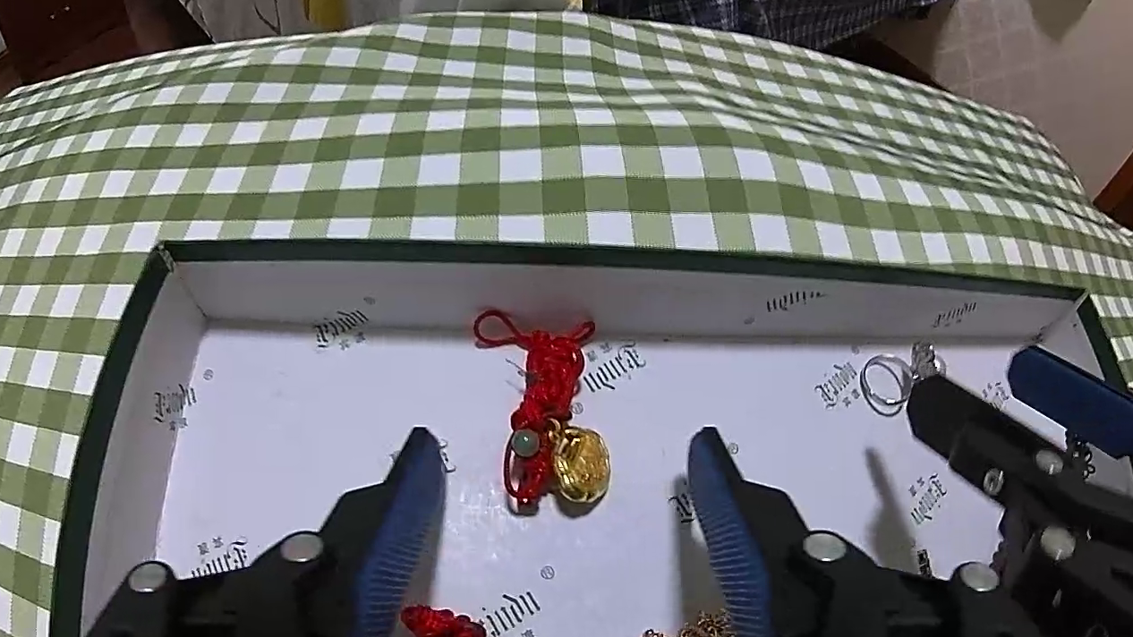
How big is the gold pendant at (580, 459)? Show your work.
Actual size ≈ 1.8 cm
Edges: (580, 429), (582, 504)
Size in pixels = √((582 − 580)² + (504 − 429)²) = 75 px
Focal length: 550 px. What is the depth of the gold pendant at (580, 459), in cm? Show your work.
Depth = focal length × actual size / size in pixels = 550 × 1.8 / 75 = 13.2 cm
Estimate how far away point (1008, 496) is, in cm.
8.2
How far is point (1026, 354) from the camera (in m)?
0.133
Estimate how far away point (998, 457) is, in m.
0.088
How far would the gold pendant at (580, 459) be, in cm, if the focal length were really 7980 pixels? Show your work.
Depth = focal length × actual size / size in pixels = 7980 × 1.8 / 75 = 191.5 cm
